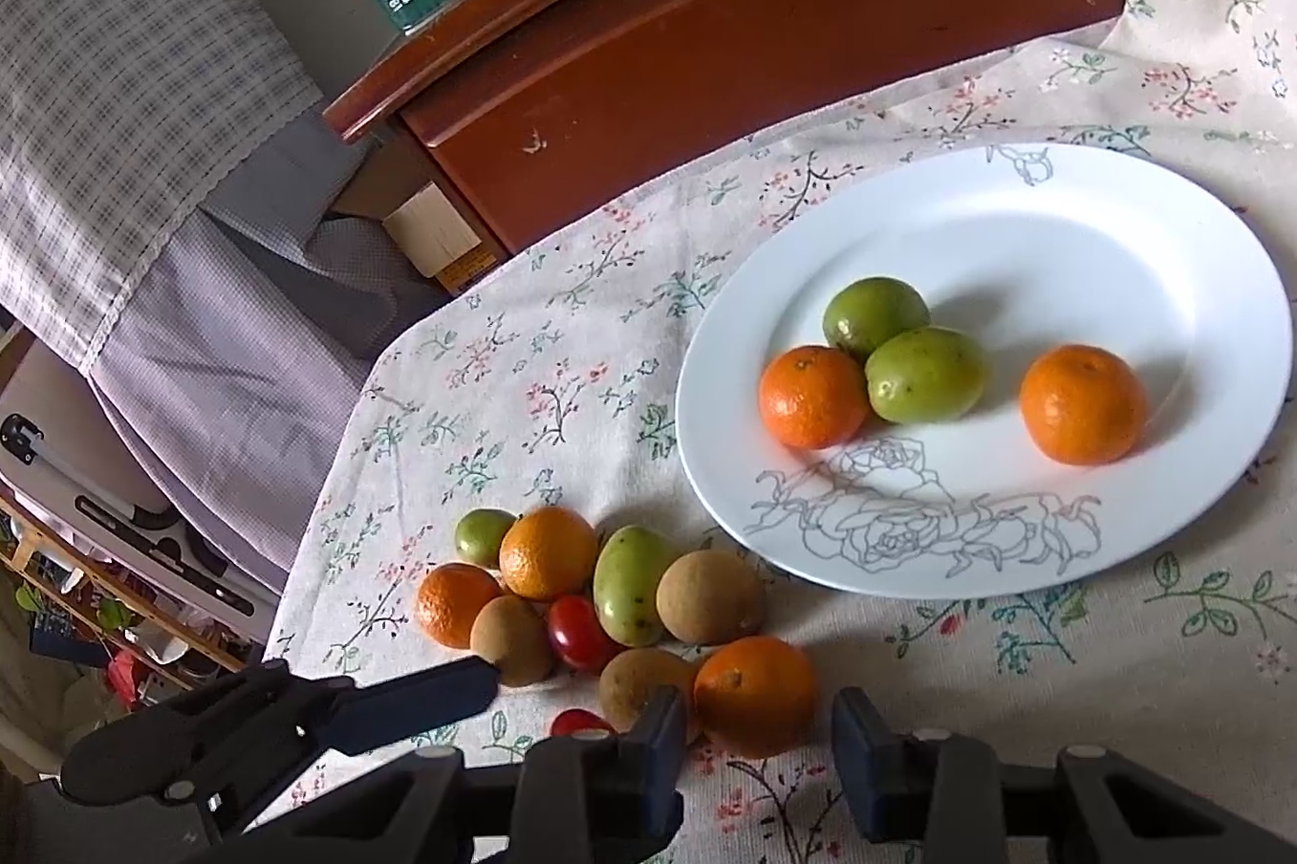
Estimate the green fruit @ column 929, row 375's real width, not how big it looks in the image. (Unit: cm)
3.4 centimeters
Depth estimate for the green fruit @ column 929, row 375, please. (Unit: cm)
18.3 centimeters
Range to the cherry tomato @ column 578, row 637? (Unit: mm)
207 millimeters
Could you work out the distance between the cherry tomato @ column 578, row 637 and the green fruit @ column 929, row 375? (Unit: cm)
12.5 centimeters
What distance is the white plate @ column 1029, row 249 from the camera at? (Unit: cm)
22.4 centimeters
